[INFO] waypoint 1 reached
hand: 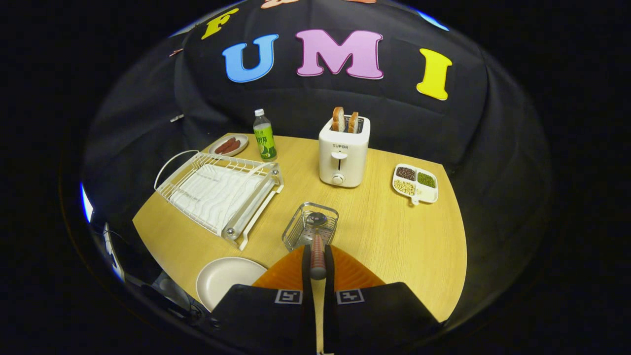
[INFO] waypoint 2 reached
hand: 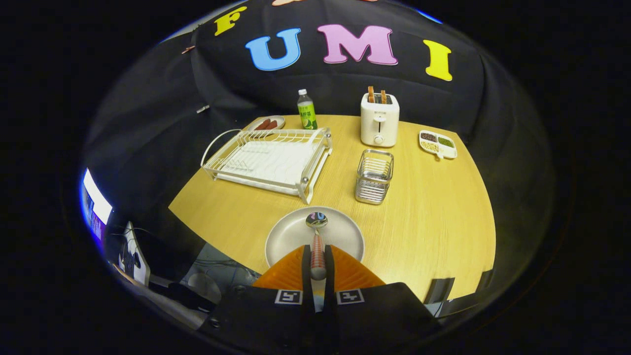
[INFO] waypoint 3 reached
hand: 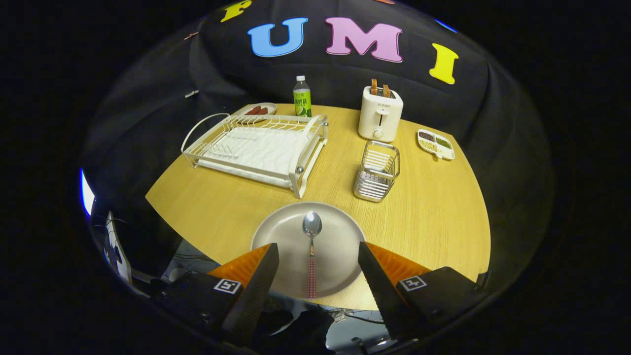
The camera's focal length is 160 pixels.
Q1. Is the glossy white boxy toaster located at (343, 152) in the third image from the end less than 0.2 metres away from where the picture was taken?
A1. No.

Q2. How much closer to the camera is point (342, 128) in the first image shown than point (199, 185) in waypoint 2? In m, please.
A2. 0.106 metres.

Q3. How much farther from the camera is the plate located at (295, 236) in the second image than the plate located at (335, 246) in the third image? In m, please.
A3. 0.060 metres.

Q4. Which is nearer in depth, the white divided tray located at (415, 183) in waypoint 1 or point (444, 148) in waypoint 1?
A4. The white divided tray located at (415, 183) in waypoint 1.

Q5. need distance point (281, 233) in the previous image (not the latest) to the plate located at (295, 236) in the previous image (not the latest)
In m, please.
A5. 0.032 metres.

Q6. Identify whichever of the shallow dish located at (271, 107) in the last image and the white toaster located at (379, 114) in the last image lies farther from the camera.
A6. The shallow dish.

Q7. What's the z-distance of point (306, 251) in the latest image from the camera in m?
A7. 0.250 metres.

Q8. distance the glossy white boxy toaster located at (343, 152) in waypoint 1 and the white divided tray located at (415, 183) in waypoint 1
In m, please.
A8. 0.242 metres.

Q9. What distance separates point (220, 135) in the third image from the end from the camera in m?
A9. 0.846 metres.

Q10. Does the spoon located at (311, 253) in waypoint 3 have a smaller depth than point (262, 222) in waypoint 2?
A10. Yes.

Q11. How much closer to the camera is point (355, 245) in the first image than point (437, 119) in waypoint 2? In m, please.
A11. 0.298 metres.

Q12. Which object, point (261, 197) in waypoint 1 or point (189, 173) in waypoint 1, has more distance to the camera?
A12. Point (189, 173) in waypoint 1.

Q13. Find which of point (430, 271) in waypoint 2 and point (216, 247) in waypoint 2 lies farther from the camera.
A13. Point (216, 247) in waypoint 2.

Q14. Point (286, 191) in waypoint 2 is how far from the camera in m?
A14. 0.396 metres.

